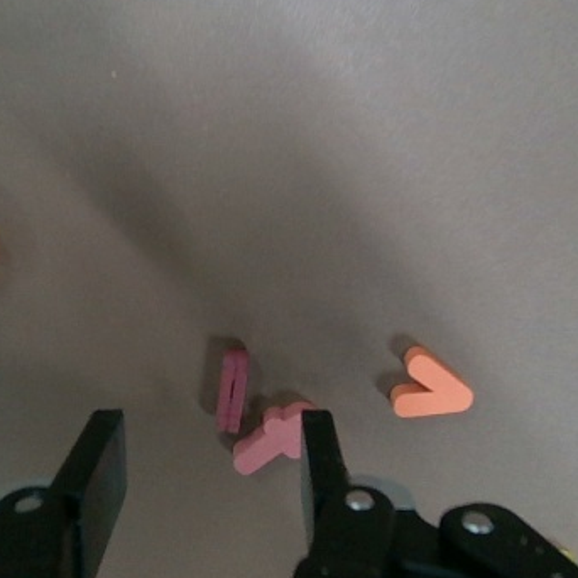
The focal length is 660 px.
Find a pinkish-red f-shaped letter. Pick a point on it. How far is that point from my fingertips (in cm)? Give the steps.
Where the fingertips would meet: pixel (211, 446), depth ≈ 16.4 cm
Pinkish-red f-shaped letter: pixel (272, 435), depth ≈ 21.6 cm
Ahead = object depth − fingertip depth = 21.6 − 16.4 = 5.2 cm
Right of the fingertips ≈ 1.7 cm
Down from the fingertips ≈ 1.6 cm
Total distance = √(ahead² + right² + down²) = √(5.2² + 1.7² + 1.6²) = 5.7 cm
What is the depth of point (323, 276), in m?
0.21
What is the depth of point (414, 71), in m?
0.20
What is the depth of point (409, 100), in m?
0.20
